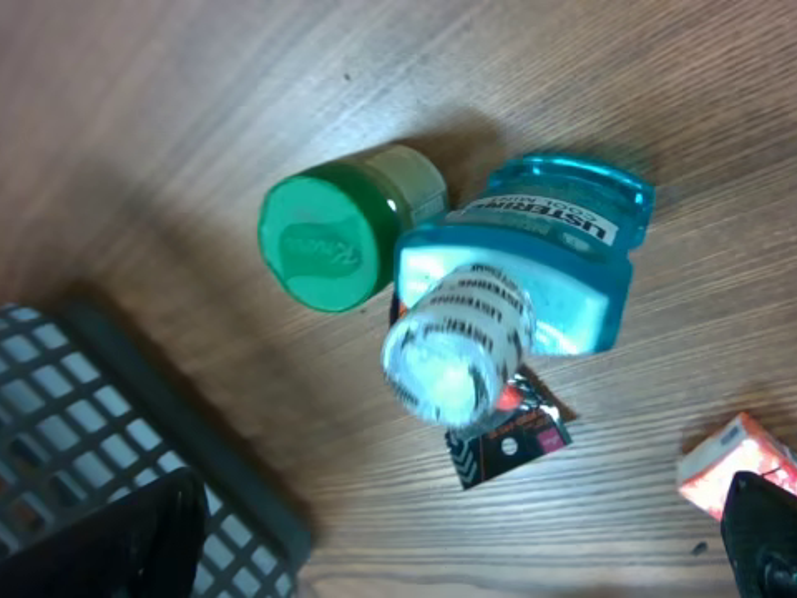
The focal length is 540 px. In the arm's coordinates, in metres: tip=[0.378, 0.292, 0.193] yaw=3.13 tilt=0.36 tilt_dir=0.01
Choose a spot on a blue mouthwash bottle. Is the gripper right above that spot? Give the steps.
Blue mouthwash bottle: pixel (512, 266)
Spot straight below the gripper: (541, 345)
Error right in the picture ≈ -0.013 m
Error up in the picture ≈ 0.015 m
Picture right, in the arm's axes = (cos(yaw), sin(yaw)) = (cos(3.13), sin(3.13)) = (-1.000, 0.012)
Picture up, in the arm's axes = (-sin(yaw), cos(yaw)) = (-0.012, -1.000)
Move = error right · picture right + error up · picture up = -0.013 · (-1.000, 0.012) + 0.015 · (-0.012, -1.000) = (0.013, -0.015) m
Goal = tip + move = (0.378, 0.292) + (0.013, -0.015) = (0.391, 0.277) m
Length of the move = √(0.013² + (-0.015)²) = 0.01985 m
Lined up (within 0.02 m)? 0.01985 < 0.02, so yes
